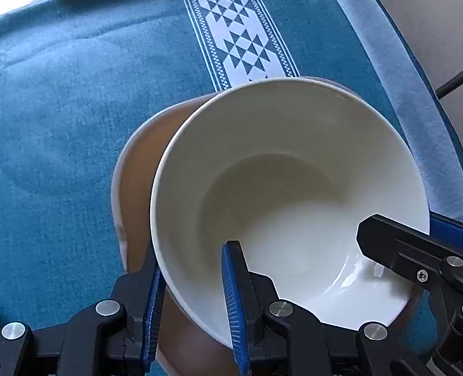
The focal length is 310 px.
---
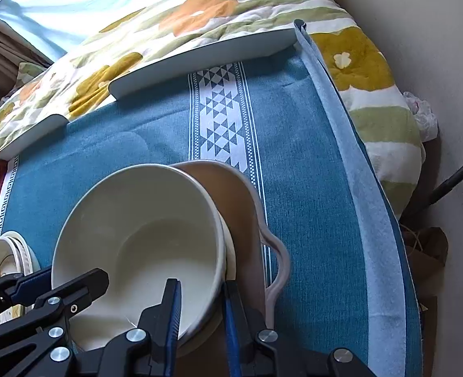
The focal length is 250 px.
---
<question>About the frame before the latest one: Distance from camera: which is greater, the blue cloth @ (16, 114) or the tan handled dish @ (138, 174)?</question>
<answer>blue cloth</answer>
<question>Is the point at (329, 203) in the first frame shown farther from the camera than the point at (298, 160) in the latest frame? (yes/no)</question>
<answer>No</answer>
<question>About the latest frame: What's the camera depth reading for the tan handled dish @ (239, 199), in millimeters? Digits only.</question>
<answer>131</answer>
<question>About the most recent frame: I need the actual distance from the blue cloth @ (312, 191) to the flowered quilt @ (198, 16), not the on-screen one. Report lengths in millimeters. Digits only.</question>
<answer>740</answer>
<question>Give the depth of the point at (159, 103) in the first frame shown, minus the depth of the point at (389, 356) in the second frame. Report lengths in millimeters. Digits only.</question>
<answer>93</answer>
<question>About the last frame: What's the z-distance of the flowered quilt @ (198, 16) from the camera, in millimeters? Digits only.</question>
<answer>655</answer>
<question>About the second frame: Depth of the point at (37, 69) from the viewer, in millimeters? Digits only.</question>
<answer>1051</answer>
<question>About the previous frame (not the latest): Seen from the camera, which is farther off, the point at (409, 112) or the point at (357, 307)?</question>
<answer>point at (409, 112)</answer>
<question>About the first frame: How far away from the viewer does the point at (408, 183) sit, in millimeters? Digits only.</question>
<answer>124</answer>
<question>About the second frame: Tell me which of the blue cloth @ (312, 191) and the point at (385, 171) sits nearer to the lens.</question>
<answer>blue cloth @ (312, 191)</answer>
